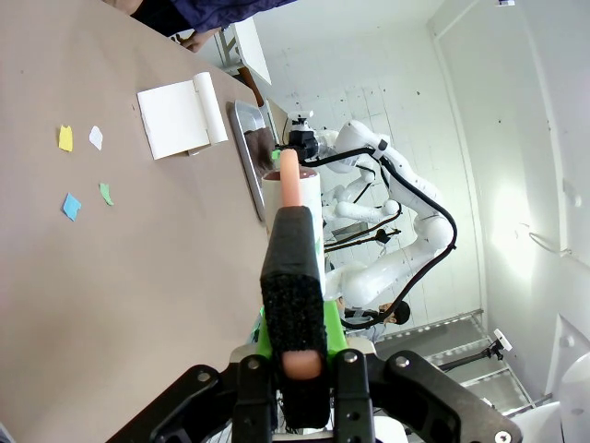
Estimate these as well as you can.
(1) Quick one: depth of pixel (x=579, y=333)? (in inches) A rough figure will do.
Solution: 75 in.
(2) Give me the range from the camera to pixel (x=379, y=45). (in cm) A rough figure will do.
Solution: 369 cm.
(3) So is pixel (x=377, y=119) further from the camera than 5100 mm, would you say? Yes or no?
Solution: No.
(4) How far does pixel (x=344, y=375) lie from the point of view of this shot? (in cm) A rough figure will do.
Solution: 10 cm.
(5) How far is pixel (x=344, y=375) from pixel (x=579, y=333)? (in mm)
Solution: 2933 mm.
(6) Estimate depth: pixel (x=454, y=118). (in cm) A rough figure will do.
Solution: 368 cm.
